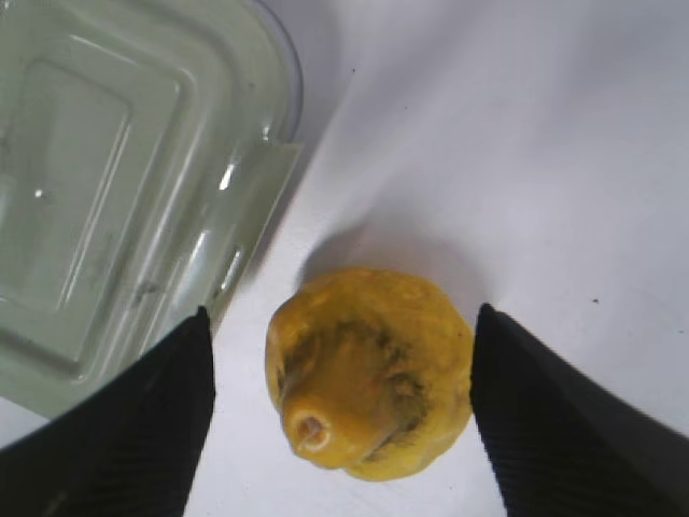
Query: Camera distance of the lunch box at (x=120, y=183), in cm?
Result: 21.2cm
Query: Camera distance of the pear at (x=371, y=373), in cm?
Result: 16.1cm
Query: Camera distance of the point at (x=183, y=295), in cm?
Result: 22.3cm
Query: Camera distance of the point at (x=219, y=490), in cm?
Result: 25.8cm
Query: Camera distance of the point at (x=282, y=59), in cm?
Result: 19.3cm
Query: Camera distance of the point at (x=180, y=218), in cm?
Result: 21.3cm
